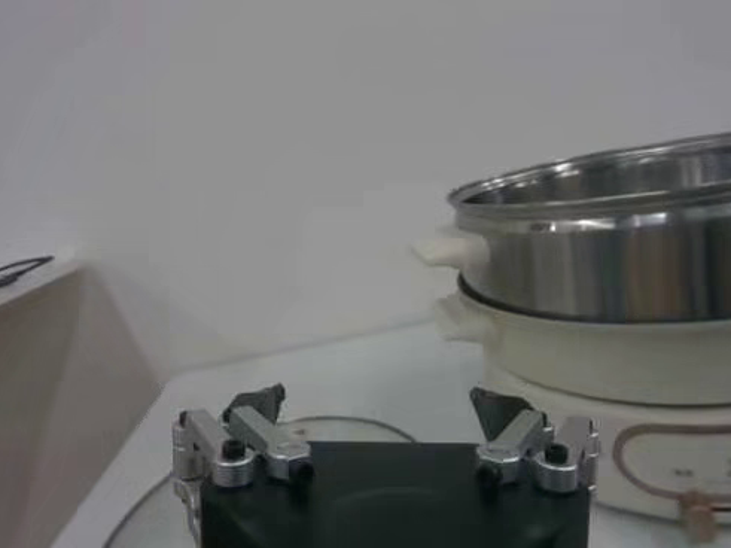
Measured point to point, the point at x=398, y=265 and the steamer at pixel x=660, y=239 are 49 centimeters apart.
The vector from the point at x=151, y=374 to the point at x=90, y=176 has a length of 31 centimeters.
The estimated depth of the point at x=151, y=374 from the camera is 76 centimeters.
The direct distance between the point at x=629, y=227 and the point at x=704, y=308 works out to 6 centimeters.
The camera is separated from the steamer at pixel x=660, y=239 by 26 centimeters.
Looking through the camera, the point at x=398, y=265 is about 73 centimeters away.
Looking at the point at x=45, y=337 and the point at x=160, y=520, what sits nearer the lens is the point at x=160, y=520.
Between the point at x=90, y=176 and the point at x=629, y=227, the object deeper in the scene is the point at x=90, y=176.
